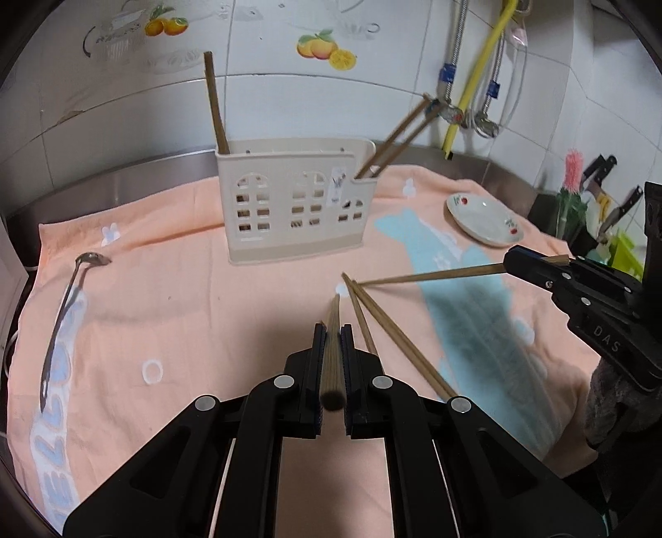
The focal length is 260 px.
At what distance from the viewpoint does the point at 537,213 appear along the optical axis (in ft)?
1.569

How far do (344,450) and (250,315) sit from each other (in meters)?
0.162

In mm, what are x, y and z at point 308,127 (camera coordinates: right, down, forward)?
(-40, -226, 367)

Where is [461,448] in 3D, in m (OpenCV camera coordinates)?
(0.033, 0.047, 0.047)

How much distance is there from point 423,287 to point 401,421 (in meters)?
0.284

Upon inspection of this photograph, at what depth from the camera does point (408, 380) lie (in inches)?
8.79

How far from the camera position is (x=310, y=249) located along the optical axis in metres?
0.333

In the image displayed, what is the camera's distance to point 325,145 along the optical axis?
0.302 m

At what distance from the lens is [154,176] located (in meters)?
0.284

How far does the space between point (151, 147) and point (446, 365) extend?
48.2 centimetres

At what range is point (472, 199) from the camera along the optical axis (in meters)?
0.517

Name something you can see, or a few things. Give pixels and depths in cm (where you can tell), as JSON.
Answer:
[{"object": "metal spoon", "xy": [62, 315]}, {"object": "beige utensil holder", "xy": [296, 207], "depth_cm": 28.1}, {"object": "brush", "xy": [574, 171]}, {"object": "wooden chopstick", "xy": [333, 319]}, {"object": "orange towel", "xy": [166, 298], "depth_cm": 24.6}]

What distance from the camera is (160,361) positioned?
0.636 feet

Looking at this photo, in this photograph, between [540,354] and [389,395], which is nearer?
[389,395]

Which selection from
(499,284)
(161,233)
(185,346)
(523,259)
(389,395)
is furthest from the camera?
(499,284)

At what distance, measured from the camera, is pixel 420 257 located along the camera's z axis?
37.3 centimetres

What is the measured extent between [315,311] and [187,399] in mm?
161

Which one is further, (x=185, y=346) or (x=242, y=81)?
(x=242, y=81)
